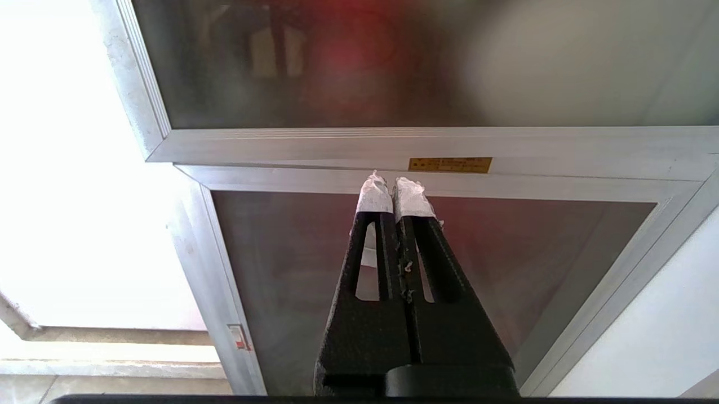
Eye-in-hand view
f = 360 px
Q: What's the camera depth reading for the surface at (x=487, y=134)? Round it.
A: 36 cm.
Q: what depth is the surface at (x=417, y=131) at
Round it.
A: 37 cm.
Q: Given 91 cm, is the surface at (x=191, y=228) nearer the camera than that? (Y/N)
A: Y.
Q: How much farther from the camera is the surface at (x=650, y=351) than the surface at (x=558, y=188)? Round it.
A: 12 cm.
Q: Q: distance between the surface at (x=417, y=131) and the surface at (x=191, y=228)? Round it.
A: 30 cm.
